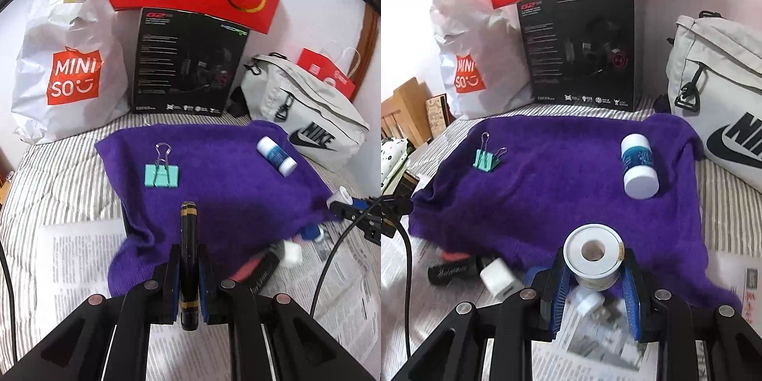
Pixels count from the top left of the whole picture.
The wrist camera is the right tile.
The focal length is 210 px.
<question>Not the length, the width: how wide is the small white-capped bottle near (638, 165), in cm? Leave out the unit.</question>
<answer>3.3</answer>
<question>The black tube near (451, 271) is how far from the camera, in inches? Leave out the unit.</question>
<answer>6.6</answer>
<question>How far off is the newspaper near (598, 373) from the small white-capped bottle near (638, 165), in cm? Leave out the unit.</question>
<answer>19.5</answer>
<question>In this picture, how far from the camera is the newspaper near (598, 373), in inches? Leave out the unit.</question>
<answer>5.0</answer>
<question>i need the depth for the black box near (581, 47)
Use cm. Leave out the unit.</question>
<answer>29.3</answer>
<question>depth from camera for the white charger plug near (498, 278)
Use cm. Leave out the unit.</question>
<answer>15.9</answer>
